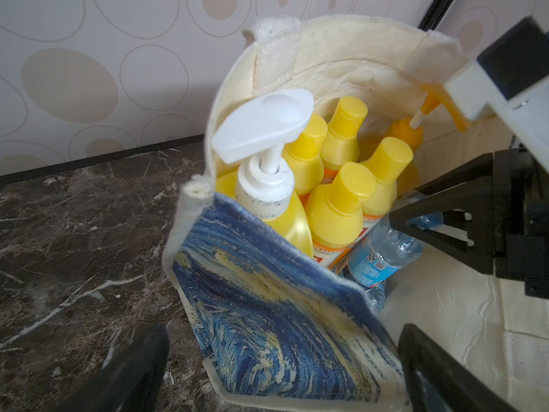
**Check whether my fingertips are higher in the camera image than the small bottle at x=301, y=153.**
No.

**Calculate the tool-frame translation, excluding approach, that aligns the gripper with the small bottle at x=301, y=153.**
It's 1.4 cm right and 3.9 cm up in the gripper's frame.

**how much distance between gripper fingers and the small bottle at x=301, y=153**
About 12.8 cm from the small bottle at x=301, y=153.

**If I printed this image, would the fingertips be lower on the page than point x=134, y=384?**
No.

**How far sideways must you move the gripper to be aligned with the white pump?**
Around 0.6 cm left.

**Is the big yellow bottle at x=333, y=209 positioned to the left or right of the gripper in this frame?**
Easy: right.

